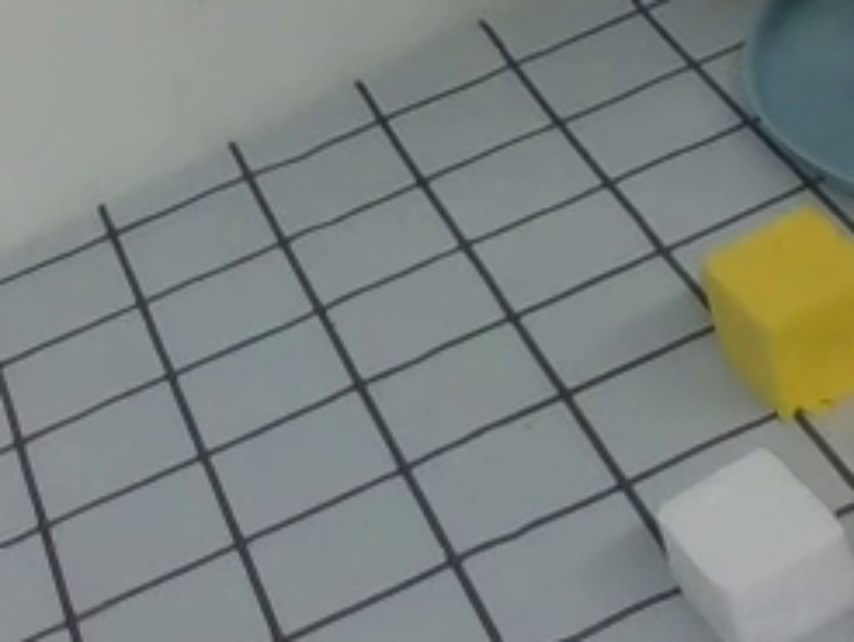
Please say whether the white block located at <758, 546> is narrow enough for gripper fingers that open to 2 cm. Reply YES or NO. NO
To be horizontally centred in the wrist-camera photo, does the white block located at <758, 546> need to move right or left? left
